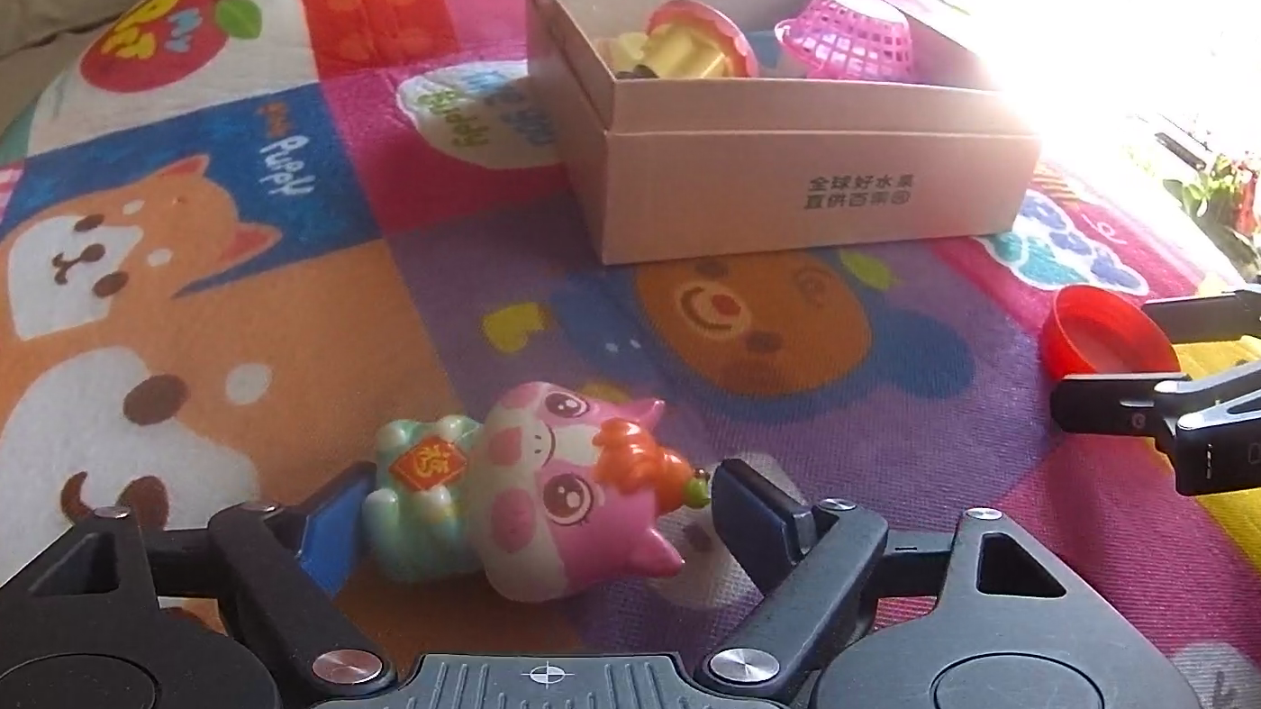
Not the length, the width: how wide is the pink pig toy located at column 569, row 478, in centimeters? Format: JSON

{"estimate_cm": 4.5}

Identify whichever of the pink cardboard box and the pink plastic basket lies farther from the camera. Format: JSON

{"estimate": "pink plastic basket"}

Guess how far the red lid located at column 1094, row 332 is from the lens. I need it in centimeters. Format: JSON

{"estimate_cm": 20.8}

